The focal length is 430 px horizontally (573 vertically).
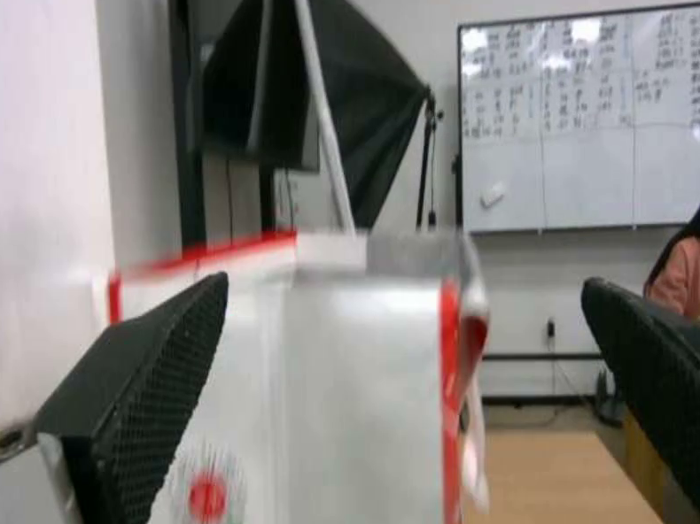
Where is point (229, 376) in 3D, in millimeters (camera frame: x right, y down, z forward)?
(-62, 44, 225)

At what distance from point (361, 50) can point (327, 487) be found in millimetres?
1133

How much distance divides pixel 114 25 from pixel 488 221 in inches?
78.85

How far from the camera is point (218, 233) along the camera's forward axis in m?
1.136

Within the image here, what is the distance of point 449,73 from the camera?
2536mm

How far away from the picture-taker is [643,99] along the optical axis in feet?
7.213

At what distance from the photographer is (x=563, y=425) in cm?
253.0

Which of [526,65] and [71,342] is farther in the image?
[526,65]

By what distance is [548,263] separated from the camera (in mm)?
2664

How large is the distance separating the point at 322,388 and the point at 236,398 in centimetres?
4.8

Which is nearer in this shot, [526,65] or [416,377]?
[416,377]

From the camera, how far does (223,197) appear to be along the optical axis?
45.58 inches

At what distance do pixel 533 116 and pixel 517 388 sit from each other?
130.7cm

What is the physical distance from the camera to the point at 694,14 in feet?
6.896

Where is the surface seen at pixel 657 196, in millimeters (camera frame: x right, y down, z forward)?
(1658, -268, 2244)

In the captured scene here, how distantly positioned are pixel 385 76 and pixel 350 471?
1156 mm

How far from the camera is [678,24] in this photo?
2.122 meters

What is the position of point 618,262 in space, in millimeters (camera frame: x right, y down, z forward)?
(1669, 2, 2593)

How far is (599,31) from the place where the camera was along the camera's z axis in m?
2.200

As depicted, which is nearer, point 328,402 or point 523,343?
point 328,402

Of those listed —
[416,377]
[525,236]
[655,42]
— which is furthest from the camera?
[525,236]

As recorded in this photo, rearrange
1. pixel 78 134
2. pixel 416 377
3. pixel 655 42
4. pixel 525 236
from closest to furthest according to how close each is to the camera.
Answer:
pixel 416 377
pixel 78 134
pixel 655 42
pixel 525 236

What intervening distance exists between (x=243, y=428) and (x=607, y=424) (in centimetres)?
285.8
